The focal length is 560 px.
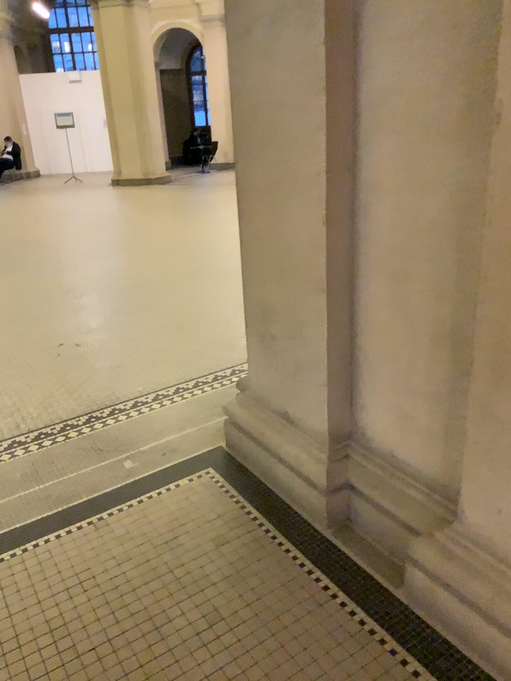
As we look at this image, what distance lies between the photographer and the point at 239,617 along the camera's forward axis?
1667 mm

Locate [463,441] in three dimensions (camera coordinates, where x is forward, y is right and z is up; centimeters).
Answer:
(152, 56, -29)

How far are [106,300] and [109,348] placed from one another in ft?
3.58

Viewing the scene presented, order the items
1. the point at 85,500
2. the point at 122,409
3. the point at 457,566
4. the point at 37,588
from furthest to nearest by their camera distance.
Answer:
the point at 122,409 → the point at 85,500 → the point at 37,588 → the point at 457,566

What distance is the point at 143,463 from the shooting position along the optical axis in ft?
8.13

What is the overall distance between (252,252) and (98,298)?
3.03 m

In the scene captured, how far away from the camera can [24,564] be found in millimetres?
1920

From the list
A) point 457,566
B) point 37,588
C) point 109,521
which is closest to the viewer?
point 457,566

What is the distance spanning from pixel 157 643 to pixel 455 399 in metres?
1.10

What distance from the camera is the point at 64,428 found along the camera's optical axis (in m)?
2.80

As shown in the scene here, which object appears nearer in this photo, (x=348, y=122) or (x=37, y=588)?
(x=348, y=122)

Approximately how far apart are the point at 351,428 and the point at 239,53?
136 centimetres

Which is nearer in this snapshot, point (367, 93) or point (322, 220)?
point (367, 93)

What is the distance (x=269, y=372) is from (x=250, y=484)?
1.53 feet

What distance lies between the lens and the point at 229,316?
166 inches

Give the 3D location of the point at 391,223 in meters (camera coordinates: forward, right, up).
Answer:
(1.65, 0.40, 0.32)

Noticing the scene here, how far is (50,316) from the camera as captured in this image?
4.45 meters

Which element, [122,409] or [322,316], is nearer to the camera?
[322,316]

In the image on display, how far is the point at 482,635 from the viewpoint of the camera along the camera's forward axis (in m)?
1.46

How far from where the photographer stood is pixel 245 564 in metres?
1.87

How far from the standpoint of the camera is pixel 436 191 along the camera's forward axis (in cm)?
148

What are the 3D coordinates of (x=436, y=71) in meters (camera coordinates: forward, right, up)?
(1.39, 0.45, 0.65)

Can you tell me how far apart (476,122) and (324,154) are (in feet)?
1.62
